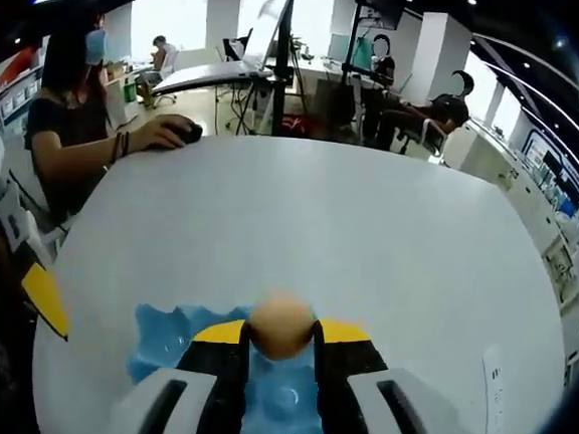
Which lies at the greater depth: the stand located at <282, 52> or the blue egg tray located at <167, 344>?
The stand is deeper.
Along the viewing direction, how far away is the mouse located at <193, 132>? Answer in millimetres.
Maybe 363 millimetres.
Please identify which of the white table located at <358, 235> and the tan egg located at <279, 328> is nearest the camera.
The tan egg, by the look of it.
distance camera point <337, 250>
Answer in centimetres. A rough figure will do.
24 centimetres.
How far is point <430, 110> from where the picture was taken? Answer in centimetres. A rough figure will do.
Point <430, 110> sits about 137 centimetres away.
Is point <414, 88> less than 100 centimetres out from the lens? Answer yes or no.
no
